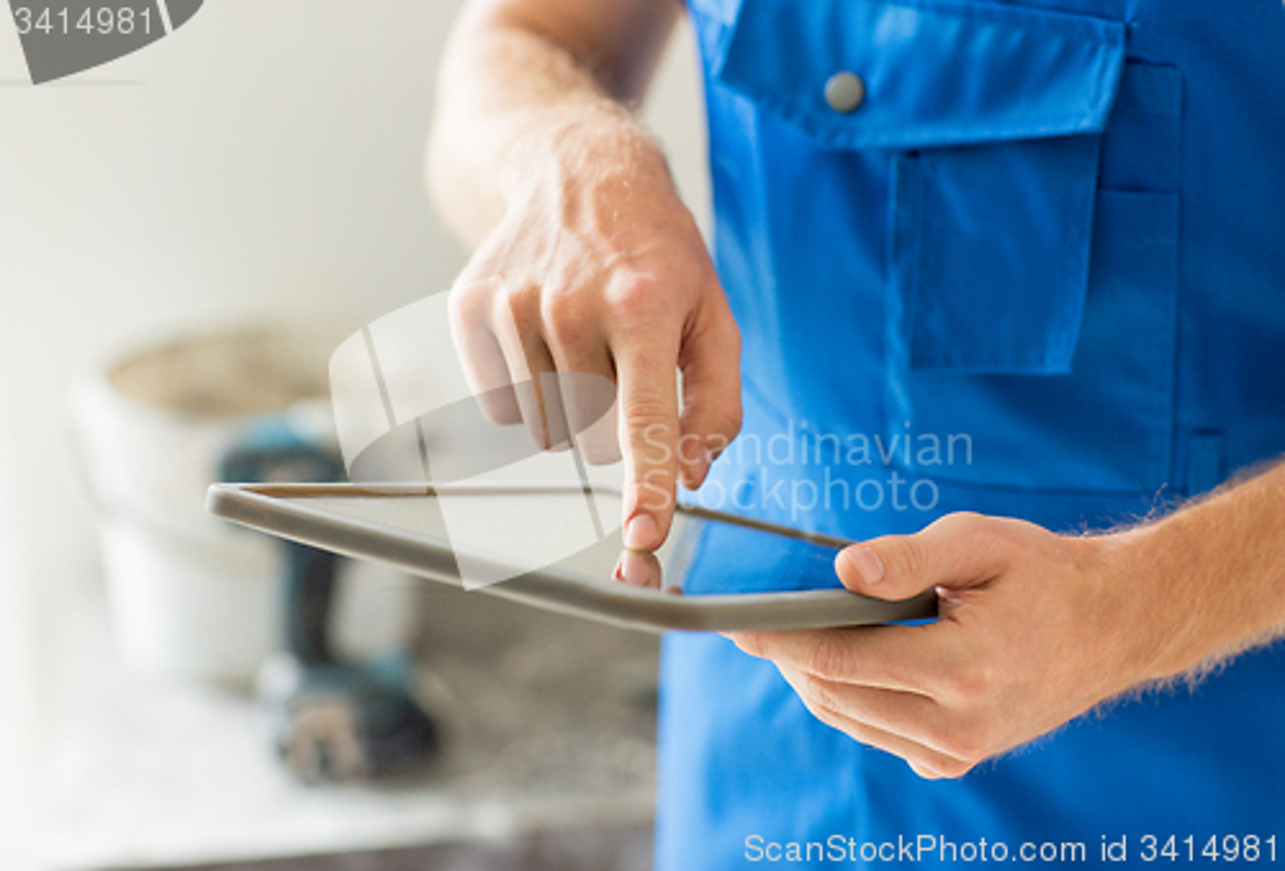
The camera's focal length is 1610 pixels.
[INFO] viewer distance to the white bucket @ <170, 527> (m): 1.2
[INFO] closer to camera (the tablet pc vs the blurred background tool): tablet pc
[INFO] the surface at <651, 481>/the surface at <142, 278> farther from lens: surface at <142, 278>
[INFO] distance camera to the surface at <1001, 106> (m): 0.6
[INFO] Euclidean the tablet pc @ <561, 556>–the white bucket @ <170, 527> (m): 0.8
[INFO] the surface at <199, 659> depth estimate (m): 1.3
